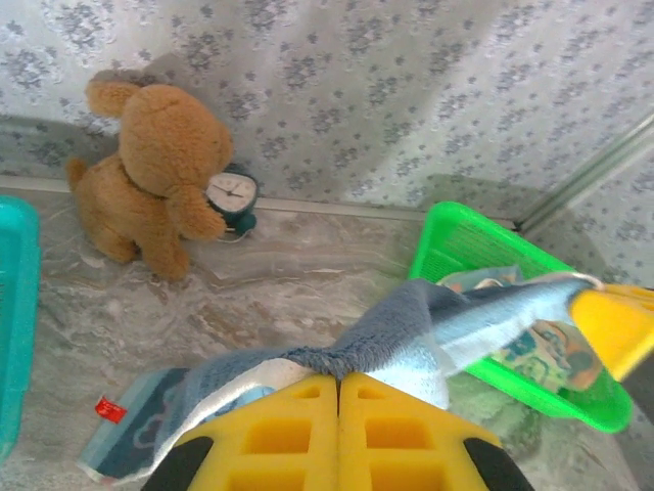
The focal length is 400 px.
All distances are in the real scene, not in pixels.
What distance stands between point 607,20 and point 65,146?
0.71 meters

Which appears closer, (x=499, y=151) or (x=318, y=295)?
(x=318, y=295)

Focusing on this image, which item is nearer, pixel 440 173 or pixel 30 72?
pixel 30 72

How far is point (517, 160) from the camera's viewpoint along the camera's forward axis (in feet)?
2.35

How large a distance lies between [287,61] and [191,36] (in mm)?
109

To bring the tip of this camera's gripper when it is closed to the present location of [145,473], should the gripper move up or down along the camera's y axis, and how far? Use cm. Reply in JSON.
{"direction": "down", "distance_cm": 20.0}

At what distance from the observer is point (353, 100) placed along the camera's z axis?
54.0cm

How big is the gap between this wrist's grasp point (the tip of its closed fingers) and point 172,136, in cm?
36.9

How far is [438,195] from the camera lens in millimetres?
772

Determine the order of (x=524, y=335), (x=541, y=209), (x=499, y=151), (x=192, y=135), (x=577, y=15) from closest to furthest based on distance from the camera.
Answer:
1. (x=192, y=135)
2. (x=577, y=15)
3. (x=524, y=335)
4. (x=499, y=151)
5. (x=541, y=209)

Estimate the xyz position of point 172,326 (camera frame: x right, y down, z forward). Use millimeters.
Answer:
(-200, 101, 499)

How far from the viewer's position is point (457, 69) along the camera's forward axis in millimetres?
525

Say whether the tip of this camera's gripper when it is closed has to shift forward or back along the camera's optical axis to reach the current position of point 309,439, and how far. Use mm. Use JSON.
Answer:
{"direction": "back", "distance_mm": 22}

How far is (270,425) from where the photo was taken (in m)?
0.07

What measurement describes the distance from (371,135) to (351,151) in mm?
42

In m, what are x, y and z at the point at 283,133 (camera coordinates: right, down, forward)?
(-0.069, -0.160, 0.569)

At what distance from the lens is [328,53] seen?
47.4 cm

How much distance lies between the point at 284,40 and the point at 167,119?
16.3 centimetres

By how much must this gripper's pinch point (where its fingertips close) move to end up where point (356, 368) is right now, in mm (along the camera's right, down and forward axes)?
(4, -6, 2)

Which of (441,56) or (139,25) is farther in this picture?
(441,56)

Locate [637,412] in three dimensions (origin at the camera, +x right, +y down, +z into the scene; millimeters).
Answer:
(530, 289, 688)

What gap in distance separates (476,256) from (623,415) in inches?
12.24

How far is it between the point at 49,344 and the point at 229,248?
0.24m

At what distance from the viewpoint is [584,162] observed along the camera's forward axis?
0.76 meters

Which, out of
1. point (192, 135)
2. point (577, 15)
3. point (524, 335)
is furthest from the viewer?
point (524, 335)

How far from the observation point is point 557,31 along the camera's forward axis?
1.642 ft

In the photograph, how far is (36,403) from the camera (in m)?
0.41
